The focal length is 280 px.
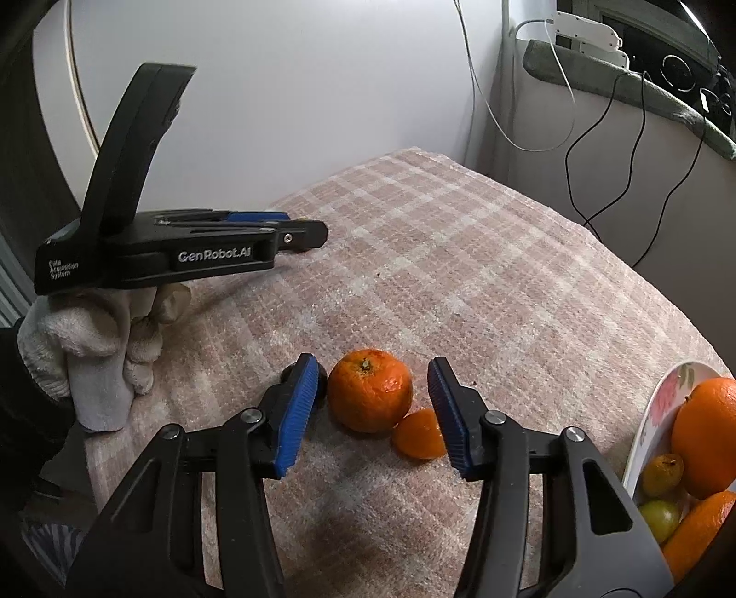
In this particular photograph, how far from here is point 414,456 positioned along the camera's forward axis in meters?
0.106

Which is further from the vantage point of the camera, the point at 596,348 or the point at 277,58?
the point at 277,58

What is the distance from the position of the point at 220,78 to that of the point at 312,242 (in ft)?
0.623

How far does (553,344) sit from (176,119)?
0.345m

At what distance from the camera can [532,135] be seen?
16.30 inches

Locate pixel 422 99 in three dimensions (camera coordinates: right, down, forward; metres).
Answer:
(0.076, -0.275, 0.335)

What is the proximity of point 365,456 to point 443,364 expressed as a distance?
0.189 ft

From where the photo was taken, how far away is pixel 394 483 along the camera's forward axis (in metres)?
0.106

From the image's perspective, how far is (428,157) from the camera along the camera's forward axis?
1.033ft

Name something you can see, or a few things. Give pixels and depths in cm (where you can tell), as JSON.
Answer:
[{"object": "tangerine", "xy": [370, 395], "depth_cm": 11.1}, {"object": "dark fruit", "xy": [321, 386]}, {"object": "flowered bowl", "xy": [652, 414]}, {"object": "smaller orange fruit", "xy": [421, 436], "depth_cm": 10.8}]

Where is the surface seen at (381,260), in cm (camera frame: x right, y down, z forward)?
(0.8, -2.2, 20.3)

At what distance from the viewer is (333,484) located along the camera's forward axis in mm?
107

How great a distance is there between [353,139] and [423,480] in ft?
1.138

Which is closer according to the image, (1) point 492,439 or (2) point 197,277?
(1) point 492,439

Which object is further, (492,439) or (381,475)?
(381,475)

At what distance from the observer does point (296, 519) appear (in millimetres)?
94

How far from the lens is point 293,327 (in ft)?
0.550

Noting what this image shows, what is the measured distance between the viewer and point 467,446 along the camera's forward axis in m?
0.066
